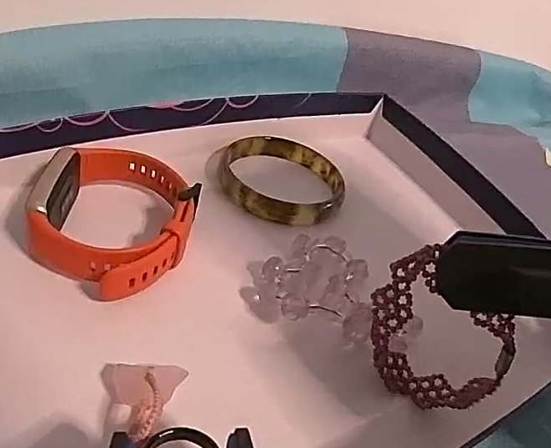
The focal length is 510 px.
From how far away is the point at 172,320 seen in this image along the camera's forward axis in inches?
6.72

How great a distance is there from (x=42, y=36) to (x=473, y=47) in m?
0.386

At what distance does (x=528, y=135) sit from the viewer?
0.424 metres

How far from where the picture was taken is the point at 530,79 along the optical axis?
0.508 m

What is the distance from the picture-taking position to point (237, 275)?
196 millimetres

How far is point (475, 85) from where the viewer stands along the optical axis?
1.514 feet

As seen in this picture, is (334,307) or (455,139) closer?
(334,307)

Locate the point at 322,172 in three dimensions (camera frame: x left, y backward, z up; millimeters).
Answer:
(-24, -264, 27)

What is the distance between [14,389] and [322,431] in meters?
0.098

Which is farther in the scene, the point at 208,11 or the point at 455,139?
the point at 455,139

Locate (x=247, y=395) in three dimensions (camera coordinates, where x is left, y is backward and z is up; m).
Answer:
(0.008, -0.156, -0.054)

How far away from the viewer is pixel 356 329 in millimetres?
186

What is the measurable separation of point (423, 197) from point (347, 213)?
61 mm

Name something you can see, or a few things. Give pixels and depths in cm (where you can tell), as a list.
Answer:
- orange smartwatch [107,227]: 19.9 cm
- tortoiseshell bangle [283,183]
- pink charm [140,385]: 14.4 cm
- maroon beaded bracelet [433,336]
- clear bead bracelet [308,287]

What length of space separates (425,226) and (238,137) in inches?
4.15

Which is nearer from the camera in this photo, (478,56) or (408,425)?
(408,425)

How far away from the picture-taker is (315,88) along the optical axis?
1.202ft

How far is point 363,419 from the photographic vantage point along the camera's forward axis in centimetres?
16.0
